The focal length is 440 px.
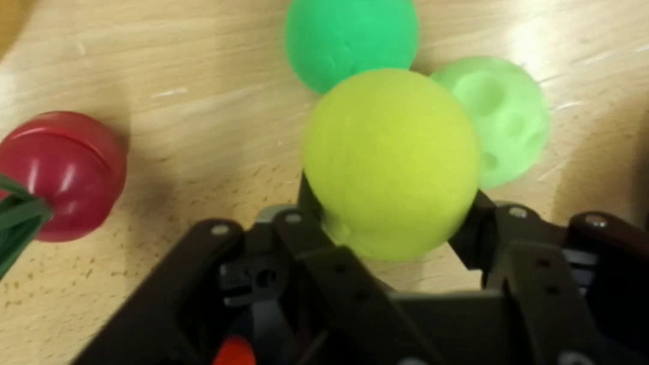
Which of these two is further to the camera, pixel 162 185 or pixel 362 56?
pixel 162 185

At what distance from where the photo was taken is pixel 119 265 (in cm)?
24.1

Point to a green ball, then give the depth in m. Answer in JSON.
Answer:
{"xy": [351, 27], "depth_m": 0.175}

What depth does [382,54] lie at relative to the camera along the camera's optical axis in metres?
0.181

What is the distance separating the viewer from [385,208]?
0.133 meters

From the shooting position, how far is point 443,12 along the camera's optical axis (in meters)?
0.235

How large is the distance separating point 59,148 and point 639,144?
1.052ft

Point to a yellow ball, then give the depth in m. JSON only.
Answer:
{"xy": [391, 156], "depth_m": 0.130}

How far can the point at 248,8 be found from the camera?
21.8 centimetres

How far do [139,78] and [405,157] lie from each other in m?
0.152

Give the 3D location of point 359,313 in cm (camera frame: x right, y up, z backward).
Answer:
(0.6, -2.4, -8.0)

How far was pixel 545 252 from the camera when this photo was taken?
0.100 meters

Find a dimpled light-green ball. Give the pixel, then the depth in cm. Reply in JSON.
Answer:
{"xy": [499, 120], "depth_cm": 18.9}

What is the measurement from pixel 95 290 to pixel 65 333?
1.25 inches

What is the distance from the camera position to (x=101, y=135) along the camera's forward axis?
0.196 metres

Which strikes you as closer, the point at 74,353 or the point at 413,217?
the point at 413,217

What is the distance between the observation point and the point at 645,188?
28.8cm

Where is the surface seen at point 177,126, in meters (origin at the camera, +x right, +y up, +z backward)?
(-0.076, 0.029, -0.227)

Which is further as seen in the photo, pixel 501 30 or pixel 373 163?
pixel 501 30

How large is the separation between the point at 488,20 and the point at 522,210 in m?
0.150

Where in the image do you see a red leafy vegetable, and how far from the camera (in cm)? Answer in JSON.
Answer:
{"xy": [62, 174], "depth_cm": 17.4}
